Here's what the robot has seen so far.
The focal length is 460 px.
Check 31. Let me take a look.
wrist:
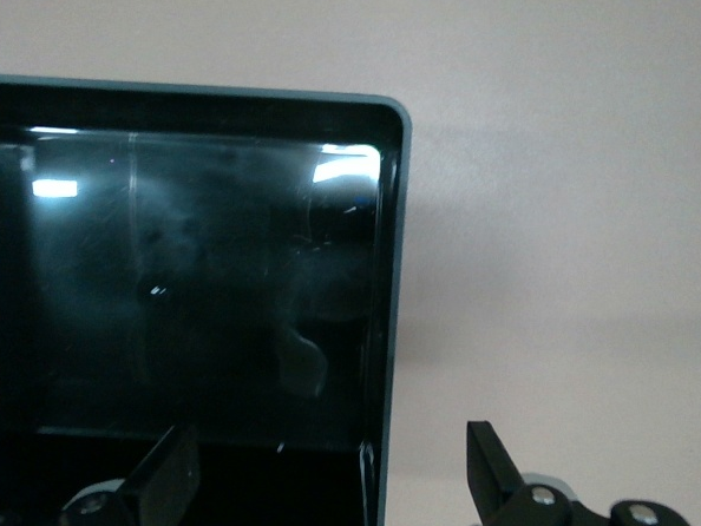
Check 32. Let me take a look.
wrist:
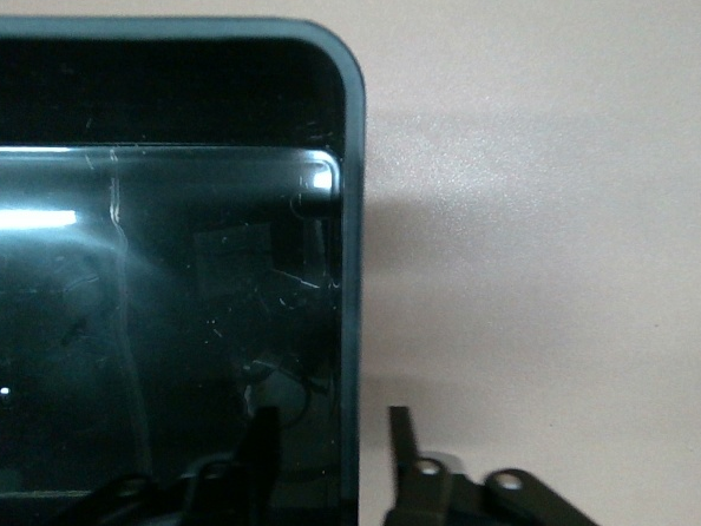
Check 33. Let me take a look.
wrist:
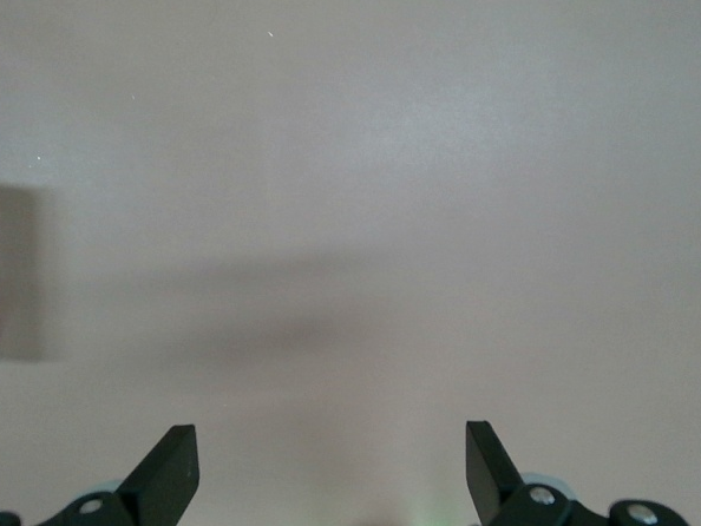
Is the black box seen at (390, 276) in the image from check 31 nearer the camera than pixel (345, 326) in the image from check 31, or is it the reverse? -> The black box seen at (390, 276) in the image from check 31.
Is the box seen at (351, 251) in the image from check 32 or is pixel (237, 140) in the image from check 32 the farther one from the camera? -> Pixel (237, 140) in the image from check 32.
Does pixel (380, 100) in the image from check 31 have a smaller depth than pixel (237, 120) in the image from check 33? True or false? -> True.
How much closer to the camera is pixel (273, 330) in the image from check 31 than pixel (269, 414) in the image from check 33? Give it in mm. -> 346 mm.
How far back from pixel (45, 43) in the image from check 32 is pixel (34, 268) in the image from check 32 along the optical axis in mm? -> 108 mm.
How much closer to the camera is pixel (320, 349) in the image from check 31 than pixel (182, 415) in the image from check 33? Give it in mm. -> 352 mm.
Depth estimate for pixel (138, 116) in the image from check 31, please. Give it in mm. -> 272 mm.
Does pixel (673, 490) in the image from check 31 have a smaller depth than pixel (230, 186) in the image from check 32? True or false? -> False.
